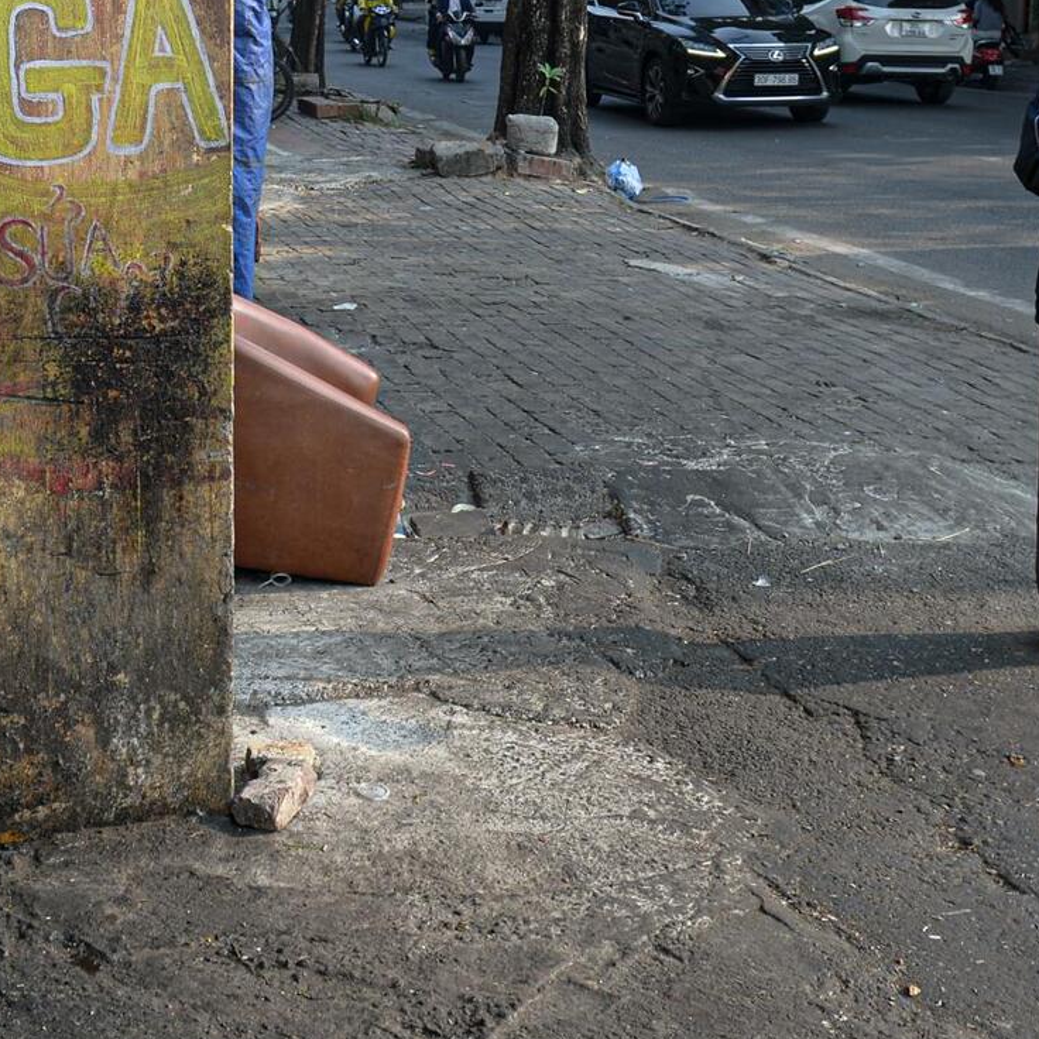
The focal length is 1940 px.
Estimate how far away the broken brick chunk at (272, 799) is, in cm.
362.1
